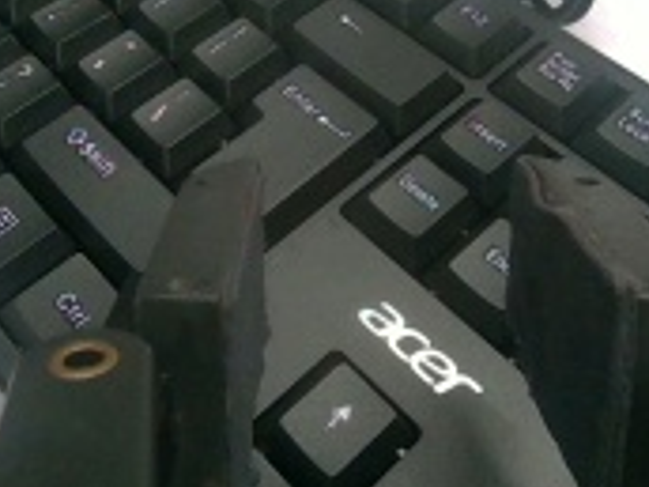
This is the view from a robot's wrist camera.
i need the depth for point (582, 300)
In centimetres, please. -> 8.1
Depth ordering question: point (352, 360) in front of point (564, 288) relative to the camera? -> no
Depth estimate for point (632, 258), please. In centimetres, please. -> 7.8
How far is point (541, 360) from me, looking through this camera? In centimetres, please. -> 9.3
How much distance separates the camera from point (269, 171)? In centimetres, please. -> 14.8
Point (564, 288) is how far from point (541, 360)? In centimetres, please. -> 1.1
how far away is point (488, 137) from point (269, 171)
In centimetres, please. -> 4.1
